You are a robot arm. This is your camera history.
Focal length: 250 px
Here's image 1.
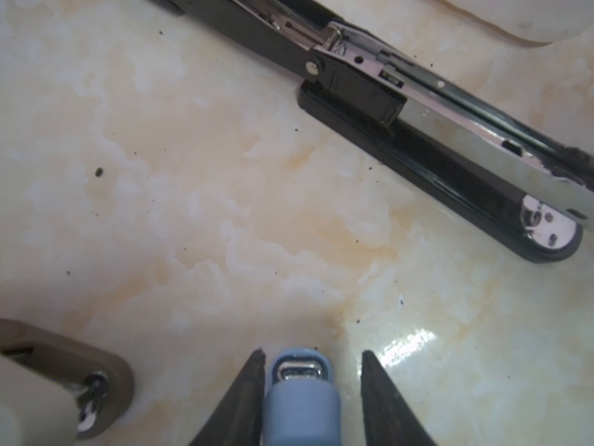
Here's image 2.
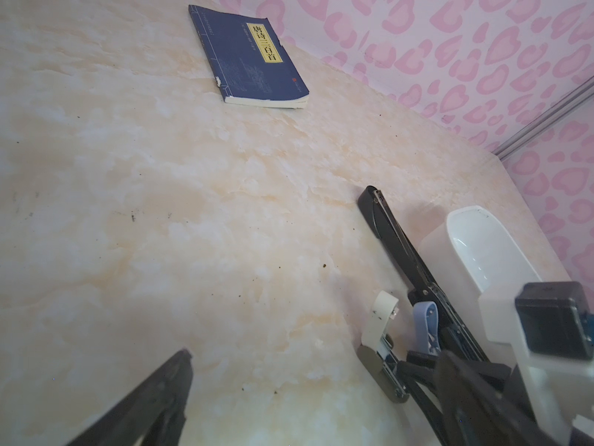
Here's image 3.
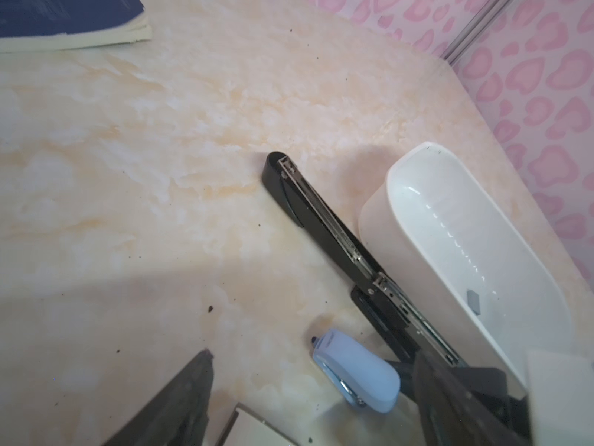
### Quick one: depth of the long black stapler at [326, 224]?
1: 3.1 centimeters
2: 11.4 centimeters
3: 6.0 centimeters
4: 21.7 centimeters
4

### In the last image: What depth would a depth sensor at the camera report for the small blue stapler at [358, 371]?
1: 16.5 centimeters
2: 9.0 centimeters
1

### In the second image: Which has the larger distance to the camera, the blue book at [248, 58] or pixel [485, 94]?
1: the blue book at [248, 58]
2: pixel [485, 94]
2

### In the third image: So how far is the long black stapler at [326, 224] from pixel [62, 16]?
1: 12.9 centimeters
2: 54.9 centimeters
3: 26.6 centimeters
3

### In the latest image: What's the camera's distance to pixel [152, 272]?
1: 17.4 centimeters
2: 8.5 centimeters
1

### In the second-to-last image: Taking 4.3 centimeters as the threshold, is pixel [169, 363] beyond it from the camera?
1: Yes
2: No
1

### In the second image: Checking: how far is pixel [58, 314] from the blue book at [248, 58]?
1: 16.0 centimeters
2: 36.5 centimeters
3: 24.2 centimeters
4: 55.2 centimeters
2

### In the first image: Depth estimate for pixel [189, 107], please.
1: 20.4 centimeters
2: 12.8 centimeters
2

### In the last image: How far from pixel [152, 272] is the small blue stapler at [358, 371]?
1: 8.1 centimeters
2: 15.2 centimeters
2

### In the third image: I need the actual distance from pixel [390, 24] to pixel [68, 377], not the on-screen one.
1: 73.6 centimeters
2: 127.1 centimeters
1

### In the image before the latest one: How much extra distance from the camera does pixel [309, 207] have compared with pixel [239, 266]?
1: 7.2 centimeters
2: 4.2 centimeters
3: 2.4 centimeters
1

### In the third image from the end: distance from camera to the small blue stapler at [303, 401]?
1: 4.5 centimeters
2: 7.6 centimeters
2

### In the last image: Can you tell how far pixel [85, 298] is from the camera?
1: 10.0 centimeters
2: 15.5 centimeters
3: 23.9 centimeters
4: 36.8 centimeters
2

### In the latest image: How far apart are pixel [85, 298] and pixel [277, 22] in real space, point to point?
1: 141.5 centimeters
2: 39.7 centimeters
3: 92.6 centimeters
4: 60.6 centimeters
2

